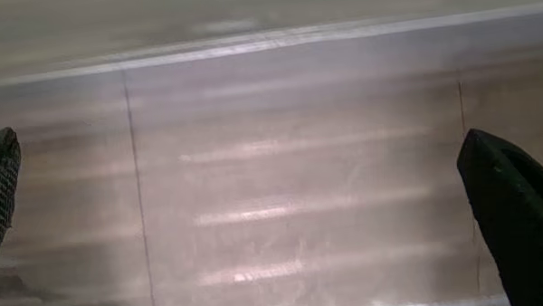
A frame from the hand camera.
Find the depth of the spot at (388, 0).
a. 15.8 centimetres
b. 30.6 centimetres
b.
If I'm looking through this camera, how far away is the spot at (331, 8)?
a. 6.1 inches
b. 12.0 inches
b.
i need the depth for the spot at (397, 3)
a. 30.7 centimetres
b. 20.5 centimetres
a.
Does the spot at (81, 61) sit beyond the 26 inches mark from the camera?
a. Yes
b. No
b.
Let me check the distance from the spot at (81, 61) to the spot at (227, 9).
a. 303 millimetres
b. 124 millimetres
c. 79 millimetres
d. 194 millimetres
c.
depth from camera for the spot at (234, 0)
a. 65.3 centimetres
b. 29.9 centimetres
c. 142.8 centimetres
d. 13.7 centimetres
b.
